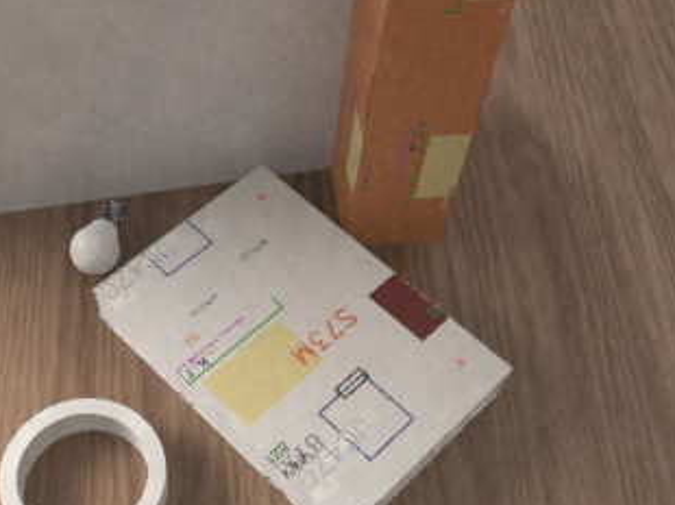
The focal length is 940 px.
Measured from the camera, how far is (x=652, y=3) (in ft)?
2.767

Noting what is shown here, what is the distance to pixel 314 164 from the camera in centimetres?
69.8

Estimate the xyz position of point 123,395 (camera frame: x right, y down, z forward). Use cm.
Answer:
(-13.6, 9.0, 58.2)

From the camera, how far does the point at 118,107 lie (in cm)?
60.3

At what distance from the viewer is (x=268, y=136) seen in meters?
0.661

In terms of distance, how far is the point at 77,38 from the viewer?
551 mm

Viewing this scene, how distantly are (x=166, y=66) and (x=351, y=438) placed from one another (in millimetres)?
254

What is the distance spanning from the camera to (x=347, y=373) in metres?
0.573

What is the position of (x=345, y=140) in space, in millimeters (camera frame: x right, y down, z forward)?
(4, -74, 637)

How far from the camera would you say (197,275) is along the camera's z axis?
604mm

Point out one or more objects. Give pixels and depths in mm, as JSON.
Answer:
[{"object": "bulb", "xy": [99, 240], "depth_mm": 611}, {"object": "box", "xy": [419, 55], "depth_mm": 526}, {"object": "book", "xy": [301, 351], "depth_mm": 579}]

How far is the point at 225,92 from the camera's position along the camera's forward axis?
61.7cm
